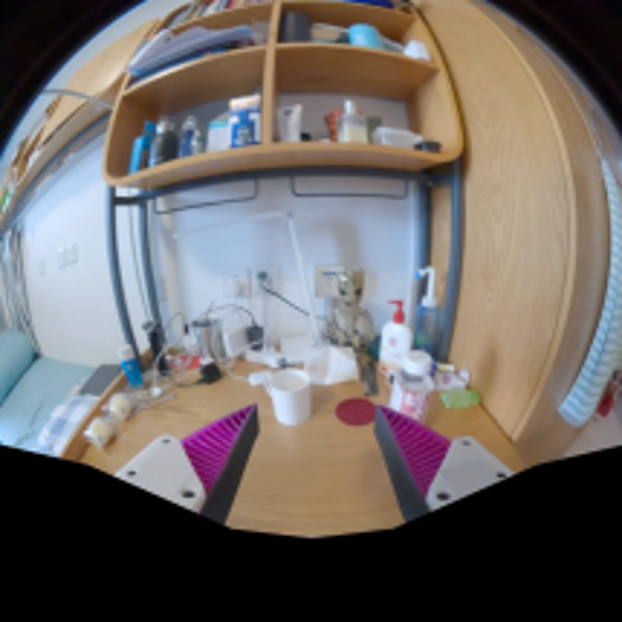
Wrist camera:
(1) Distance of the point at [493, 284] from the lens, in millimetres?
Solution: approx. 416 mm
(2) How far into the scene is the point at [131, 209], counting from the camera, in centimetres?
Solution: approx. 60.5 cm
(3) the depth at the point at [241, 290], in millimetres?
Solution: approx. 720 mm
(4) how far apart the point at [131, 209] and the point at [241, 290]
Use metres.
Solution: approx. 0.470 m
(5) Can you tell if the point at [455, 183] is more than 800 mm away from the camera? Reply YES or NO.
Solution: NO
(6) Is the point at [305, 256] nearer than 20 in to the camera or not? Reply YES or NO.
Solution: NO
